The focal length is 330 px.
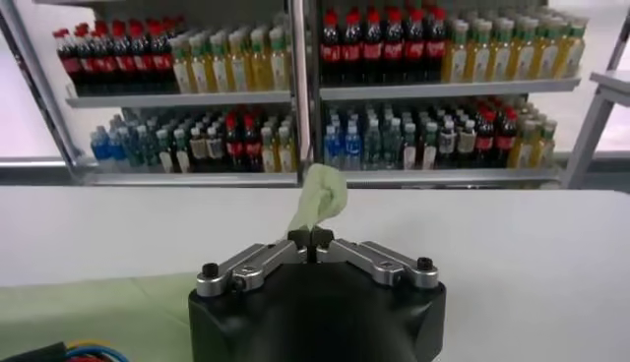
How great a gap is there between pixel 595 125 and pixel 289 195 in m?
1.035

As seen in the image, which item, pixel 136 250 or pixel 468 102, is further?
pixel 468 102

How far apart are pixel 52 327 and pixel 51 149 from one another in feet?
7.926

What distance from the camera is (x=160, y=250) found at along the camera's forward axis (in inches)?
13.66

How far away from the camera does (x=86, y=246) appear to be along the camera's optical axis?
1.175 feet

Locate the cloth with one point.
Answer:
(320, 198)

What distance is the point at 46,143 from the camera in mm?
2089

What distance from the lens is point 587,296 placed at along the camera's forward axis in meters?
0.273

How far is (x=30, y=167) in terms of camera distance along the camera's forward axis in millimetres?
2062

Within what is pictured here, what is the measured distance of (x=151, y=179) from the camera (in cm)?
131.1

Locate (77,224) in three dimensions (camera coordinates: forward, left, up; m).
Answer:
(0.394, 0.294, -0.048)

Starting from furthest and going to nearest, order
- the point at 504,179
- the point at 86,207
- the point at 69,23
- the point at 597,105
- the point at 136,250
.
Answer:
the point at 69,23, the point at 504,179, the point at 597,105, the point at 86,207, the point at 136,250

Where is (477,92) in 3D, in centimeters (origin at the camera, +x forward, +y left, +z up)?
(110.8, -54.3, 31.4)

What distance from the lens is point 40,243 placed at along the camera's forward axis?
1.205 feet

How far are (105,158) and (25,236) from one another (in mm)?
1155

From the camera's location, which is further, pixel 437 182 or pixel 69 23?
pixel 69 23

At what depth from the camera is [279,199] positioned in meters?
0.421

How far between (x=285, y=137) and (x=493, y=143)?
2.584ft
